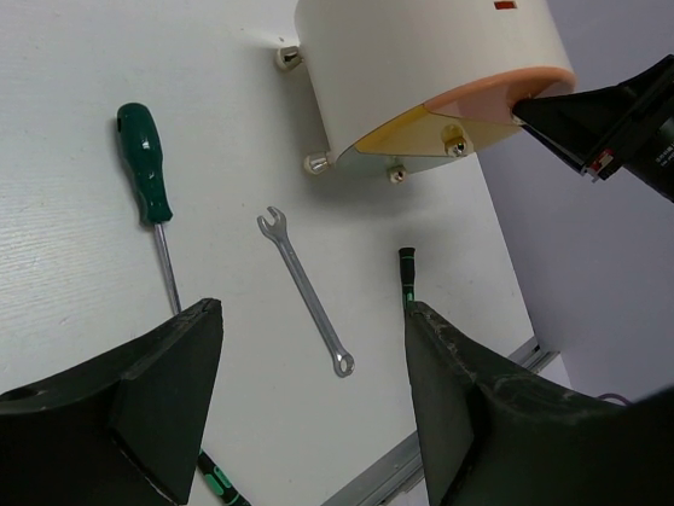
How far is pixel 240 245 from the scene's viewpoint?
1.451ft

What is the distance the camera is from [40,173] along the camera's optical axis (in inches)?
13.25

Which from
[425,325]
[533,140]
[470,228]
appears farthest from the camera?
[533,140]

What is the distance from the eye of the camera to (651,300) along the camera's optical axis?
2.459ft

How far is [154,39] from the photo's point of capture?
42.9 centimetres

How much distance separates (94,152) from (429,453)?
1.166 feet

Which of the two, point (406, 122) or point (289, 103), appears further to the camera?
point (289, 103)

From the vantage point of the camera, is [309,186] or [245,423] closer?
[245,423]

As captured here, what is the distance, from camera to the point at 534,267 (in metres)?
0.859

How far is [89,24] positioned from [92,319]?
0.245 m

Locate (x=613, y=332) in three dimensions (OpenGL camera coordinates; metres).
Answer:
(0.463, -0.134, -0.795)

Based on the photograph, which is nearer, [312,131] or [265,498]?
[265,498]

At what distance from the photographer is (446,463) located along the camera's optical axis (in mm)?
94

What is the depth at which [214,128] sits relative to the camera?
45.2 centimetres

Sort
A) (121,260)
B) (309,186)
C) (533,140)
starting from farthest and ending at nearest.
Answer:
(533,140) > (309,186) > (121,260)

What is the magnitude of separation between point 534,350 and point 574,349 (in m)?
0.077

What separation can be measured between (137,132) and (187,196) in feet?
0.228

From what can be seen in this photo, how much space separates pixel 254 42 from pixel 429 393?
49.6cm

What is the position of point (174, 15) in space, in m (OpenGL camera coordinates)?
(-0.156, 0.229, -0.451)

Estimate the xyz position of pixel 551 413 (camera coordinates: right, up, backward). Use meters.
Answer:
(0.027, -0.021, -0.061)

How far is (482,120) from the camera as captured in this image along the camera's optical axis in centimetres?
43.6

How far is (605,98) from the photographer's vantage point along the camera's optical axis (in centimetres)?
39.2

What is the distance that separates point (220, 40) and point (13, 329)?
0.335m
